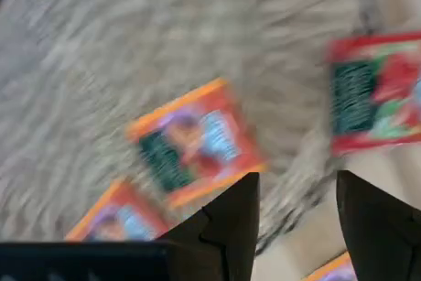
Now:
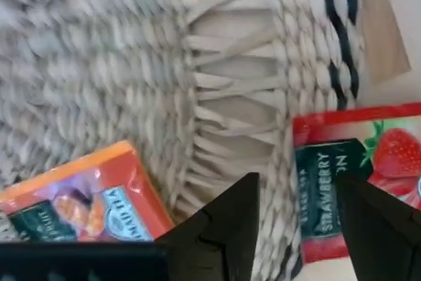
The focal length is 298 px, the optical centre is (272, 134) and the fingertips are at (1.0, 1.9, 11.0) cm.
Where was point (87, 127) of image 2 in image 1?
[193, 71]
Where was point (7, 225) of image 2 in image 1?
[131, 149]
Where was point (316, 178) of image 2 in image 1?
[347, 84]
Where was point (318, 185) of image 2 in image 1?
[348, 90]
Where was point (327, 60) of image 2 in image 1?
[359, 11]
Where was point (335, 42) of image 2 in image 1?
out of view
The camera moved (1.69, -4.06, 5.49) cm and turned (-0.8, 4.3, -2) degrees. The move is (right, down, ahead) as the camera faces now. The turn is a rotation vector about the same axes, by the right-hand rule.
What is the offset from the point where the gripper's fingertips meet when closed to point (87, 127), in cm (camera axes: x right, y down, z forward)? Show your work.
Match in image 1: (193, 71)
Lens distortion: small
Corrected for the turn = (193, 71) rotated by (0.8, -4.3, 2) degrees = (171, 62)
Shift in x = 171 − 87 = 84 px
Pixels from centre = 171 − 272 = -101 px
Depth = (focal length × move right − pixels from centre × move ahead) ÷ shift = (298 × 1.69 − (-101) × 5.49) ÷ 84 = (503.62 − (-554.49)) ÷ 84 = 1058.11 ÷ 84 = 12.6 cm
Right of the camera = (x − centre x) × depth ÷ focal length = (87 − 272) × 12.6 ÷ 298 = -7.8 cm
Down from the camera = (y − centre y) × depth ÷ focal length = (127 − 134) × 12.6 ÷ 298 = -0.3 cm
Offset = (right, down, depth) − fingertips = (-7.8, -0.3, 12.6) − (1.0, 1.9, 11.0) = (-8.8, -2.2, 1.6) cm
Is that point where the fingertips would close? no
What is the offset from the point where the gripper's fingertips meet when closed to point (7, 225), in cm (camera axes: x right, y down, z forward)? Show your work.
Match in image 1: (131, 149)
Lens distortion: small
Corrected for the turn = (131, 149) rotated by (0.8, -4.3, 2) degrees = (102, 140)
Shift in x = 102 − 7 = 95 px
Pixels from centre = 102 − 272 = -170 px
Depth = (focal length × move right − pixels from centre × move ahead) ÷ shift = (298 × 1.69 − (-170) × 5.49) ÷ 95 = (503.62 − (-933.3)) ÷ 95 = 1436.92 ÷ 95 = 15.1 cm
Right of the camera ≈ -13.6 cm
Down from the camera ≈ 4.7 cm
Offset = (right, down, depth) − fingertips = (-13.6, 4.7, 15.1) − (1.0, 1.9, 11.0) = (-14.6, 2.8, 4.1) cm
Is that point where the fingertips would close? no
